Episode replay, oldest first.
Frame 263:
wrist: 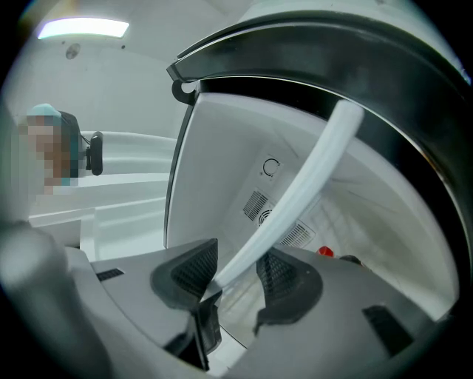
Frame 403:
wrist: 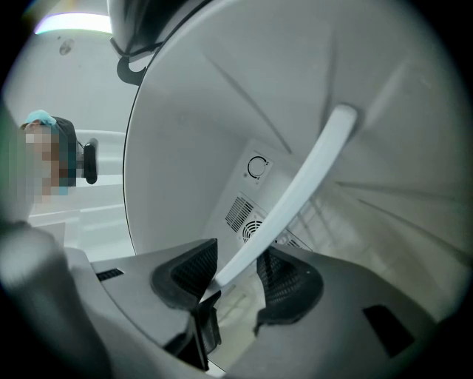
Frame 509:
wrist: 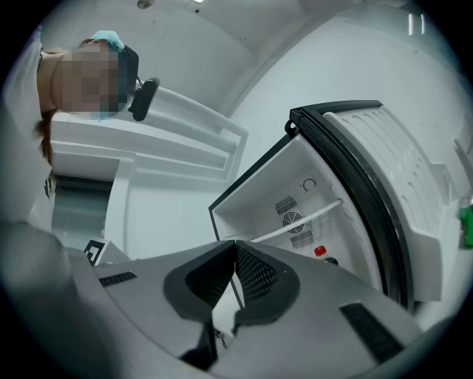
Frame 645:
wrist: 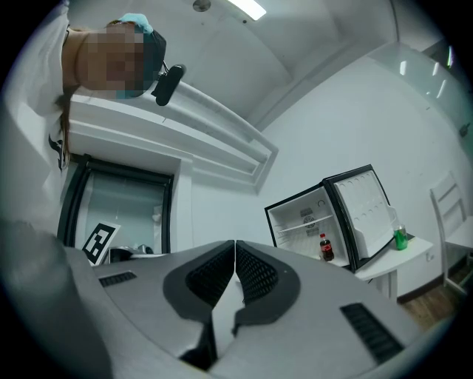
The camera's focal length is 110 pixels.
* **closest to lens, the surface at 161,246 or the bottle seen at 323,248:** bottle seen at 323,248
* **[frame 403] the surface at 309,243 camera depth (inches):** 7.5
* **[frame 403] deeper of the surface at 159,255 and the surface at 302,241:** surface at 302,241
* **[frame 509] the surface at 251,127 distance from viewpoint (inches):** 41.2
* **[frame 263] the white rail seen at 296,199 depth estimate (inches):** 2.3
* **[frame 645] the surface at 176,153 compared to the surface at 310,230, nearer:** surface at 310,230
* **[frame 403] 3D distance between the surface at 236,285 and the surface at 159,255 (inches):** 11.9
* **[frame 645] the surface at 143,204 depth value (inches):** 32.7
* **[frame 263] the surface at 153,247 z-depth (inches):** 22.7
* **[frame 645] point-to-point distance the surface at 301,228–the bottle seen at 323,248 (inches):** 9.5
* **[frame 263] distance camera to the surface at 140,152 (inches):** 28.3
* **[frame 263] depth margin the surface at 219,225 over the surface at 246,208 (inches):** 2.2
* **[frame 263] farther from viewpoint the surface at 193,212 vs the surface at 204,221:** surface at 204,221
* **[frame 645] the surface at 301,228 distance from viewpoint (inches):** 27.9
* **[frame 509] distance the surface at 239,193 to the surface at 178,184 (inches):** 28.7
